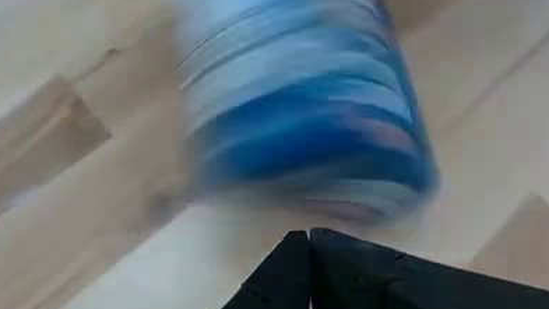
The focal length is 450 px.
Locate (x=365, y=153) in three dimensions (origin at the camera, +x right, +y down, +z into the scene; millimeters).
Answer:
(29, 0, 148)

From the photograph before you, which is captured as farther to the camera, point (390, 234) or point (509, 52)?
point (509, 52)

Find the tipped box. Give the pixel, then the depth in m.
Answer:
(295, 98), 0.147 m

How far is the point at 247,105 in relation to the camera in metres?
0.149

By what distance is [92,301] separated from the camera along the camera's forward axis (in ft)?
0.515

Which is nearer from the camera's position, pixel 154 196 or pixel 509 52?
pixel 154 196

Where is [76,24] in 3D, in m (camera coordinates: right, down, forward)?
(-0.091, -0.059, 0.206)

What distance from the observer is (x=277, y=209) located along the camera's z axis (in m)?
0.178

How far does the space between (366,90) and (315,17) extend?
0.105 feet

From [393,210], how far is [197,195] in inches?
3.02

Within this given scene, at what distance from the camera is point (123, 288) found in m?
0.160

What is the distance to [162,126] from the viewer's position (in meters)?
0.189

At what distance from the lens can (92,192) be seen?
0.174 metres

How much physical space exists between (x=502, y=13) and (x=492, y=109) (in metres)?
0.060

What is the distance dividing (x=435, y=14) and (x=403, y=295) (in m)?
0.198

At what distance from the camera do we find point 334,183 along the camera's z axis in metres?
0.159

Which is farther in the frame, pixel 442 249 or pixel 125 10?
pixel 125 10

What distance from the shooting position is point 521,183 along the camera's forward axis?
0.631 ft
